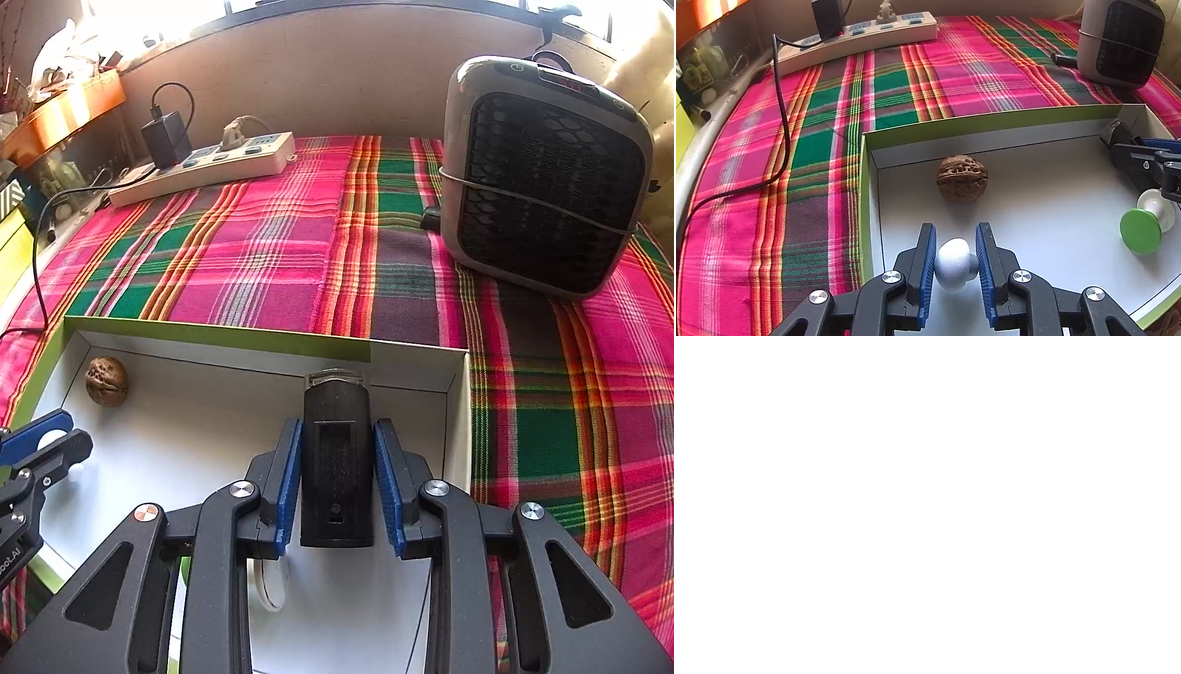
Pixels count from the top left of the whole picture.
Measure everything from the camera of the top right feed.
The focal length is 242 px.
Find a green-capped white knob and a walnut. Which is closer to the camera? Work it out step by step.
Green-capped white knob: at (1144, 226), depth ≈ 10.5 cm
Walnut: at (962, 179), depth ≈ 13.2 cm
Depths: 10.5 < 13.2
Answer: green-capped white knob
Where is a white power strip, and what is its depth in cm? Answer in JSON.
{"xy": [860, 34], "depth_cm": 27.4}
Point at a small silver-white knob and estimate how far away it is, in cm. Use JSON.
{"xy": [955, 265], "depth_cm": 9.7}
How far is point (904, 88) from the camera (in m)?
0.225
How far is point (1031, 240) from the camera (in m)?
0.131
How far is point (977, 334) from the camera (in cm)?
9.9
